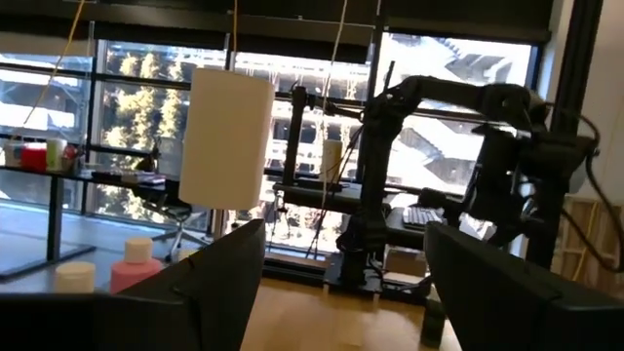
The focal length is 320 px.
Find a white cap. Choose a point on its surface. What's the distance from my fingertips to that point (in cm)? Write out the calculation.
Where the fingertips would meet: at (344, 233), depth ≈ 11.0 cm
White cap: at (137, 254), depth ≈ 34.6 cm
Forward = object depth − fingertip depth = 34.6 − 11.0 = 23.6 cm
Right of the fingertips ≈ -20.6 cm
Down from the fingertips ≈ 6.5 cm
Total distance = √(forward² + right² + down²) = √(23.6² + (-20.6)² + 6.5²) = 32.0 cm
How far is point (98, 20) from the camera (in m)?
3.526
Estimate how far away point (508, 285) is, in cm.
6.6
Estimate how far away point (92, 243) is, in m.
2.995
